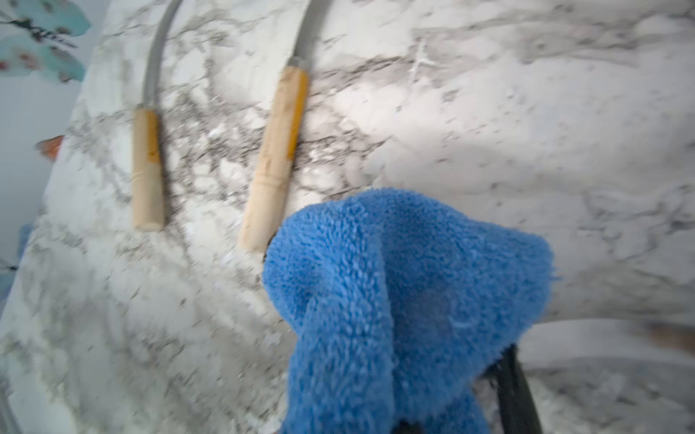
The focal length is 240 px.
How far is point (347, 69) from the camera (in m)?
0.179
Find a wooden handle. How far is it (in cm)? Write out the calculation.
Pixel: (264, 213)
Edges: (255, 251), (296, 66)
Apparent size = √((296 − 255)² + (251 − 66)²) = 189 px
Actual size ≈ 12.7 cm
Depth = focal length × actual size / apparent size = 240 × 12.7 / 189 = 16.1 cm
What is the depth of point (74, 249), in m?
0.306
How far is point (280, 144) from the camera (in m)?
0.170
